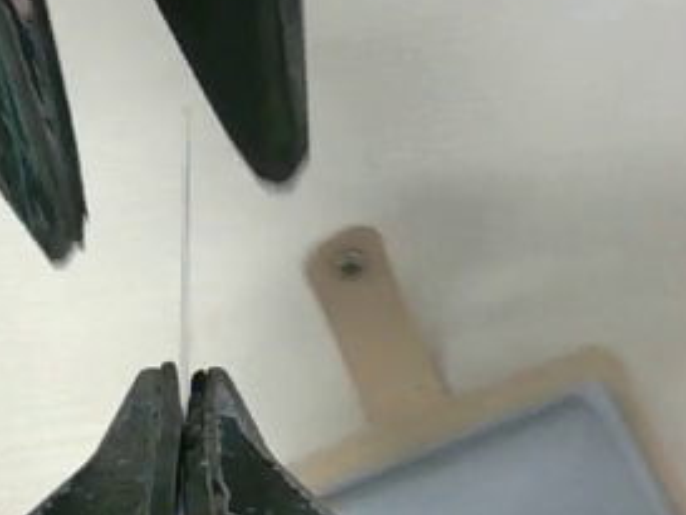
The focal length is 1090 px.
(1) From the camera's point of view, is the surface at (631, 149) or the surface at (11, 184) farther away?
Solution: the surface at (631, 149)
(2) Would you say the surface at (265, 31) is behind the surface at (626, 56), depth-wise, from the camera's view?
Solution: no
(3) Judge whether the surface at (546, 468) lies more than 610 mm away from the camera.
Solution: no
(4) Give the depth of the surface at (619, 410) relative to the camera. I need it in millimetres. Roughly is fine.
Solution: 275 mm
